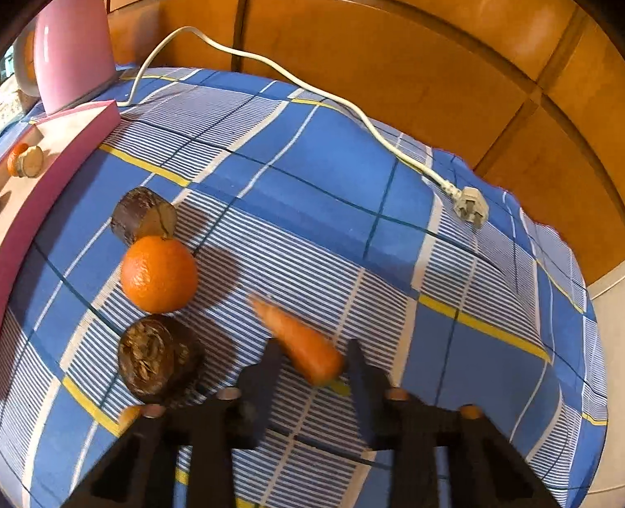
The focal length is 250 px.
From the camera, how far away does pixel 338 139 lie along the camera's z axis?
21.0 cm

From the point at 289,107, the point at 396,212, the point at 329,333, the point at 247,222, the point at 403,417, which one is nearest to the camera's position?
the point at 403,417

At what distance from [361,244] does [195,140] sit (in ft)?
0.548

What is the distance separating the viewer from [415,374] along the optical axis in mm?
127

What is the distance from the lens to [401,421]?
2.37 inches

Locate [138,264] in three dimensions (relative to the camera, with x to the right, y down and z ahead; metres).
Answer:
(-0.077, 0.003, 0.093)

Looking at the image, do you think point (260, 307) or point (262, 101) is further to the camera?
point (262, 101)

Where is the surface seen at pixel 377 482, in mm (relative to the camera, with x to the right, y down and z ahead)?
(34, 117, 88)

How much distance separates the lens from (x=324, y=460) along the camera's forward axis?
93 mm

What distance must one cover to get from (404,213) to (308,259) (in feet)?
0.264

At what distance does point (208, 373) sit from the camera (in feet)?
0.348

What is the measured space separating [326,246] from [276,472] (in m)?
0.133

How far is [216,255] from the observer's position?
0.141 m

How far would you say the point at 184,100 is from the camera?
22.6cm

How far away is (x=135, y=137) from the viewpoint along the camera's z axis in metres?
0.180

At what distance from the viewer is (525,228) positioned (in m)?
0.253

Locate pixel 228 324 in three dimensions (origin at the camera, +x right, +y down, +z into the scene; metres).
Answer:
(-0.044, 0.036, 0.122)

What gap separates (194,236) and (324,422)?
0.426 ft

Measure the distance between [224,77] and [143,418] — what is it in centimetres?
36.5

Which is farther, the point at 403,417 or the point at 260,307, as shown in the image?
the point at 260,307

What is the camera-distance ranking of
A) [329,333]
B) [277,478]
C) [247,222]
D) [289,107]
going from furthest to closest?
[289,107]
[247,222]
[329,333]
[277,478]

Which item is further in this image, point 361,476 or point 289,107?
point 289,107

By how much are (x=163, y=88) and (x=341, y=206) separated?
0.949ft
